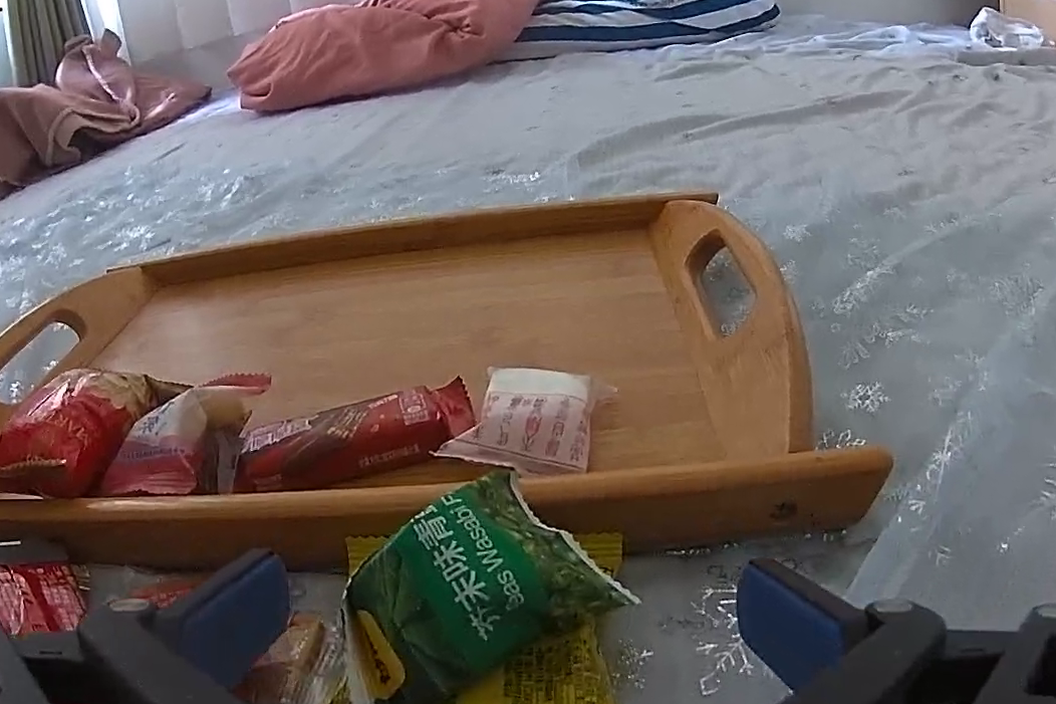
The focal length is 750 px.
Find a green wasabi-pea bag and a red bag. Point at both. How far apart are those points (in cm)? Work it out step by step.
Green wasabi-pea bag: at (484, 592), depth ≈ 15.1 cm
Red bag: at (50, 434), depth ≈ 22.4 cm
Gap across the image ≈ 15.6 cm
Depth gap = 22.4 − 15.1 = 7.3 cm
Total distance = √(gap across the image² + depth gap²) = √(15.6² + 7.3²) = 17.2 cm
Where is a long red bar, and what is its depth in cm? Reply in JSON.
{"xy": [351, 439], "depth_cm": 23.3}
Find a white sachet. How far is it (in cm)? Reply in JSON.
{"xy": [537, 428], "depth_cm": 22.7}
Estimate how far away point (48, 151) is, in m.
1.115
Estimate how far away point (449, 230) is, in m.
0.412
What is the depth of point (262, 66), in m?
1.088
